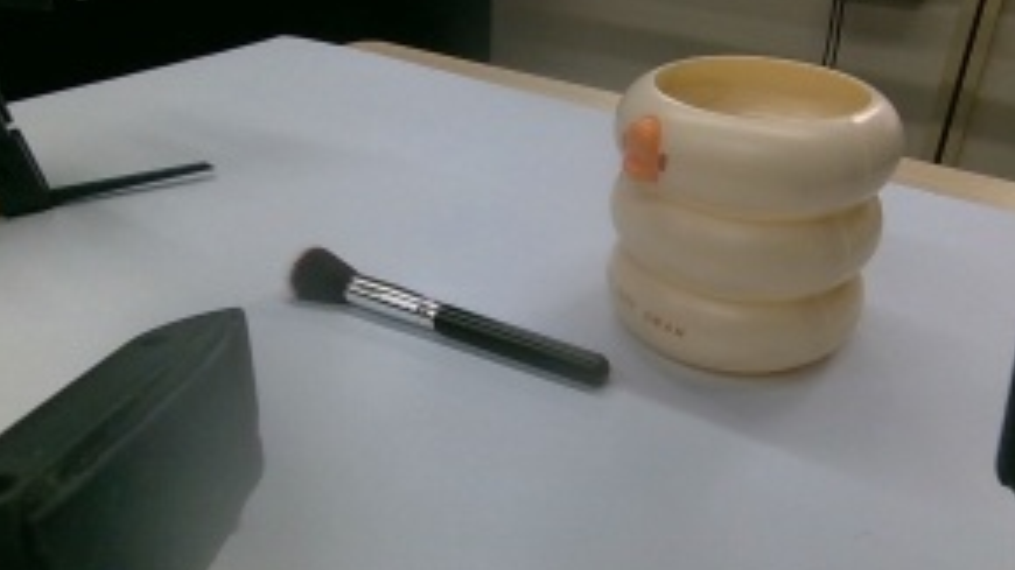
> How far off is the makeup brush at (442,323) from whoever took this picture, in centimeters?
about 30.1 cm
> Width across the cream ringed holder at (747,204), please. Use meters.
about 0.094 m
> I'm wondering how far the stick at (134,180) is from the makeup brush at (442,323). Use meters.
about 0.236 m
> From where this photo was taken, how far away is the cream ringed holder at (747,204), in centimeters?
about 24.6 cm
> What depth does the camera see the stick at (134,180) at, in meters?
about 0.420 m
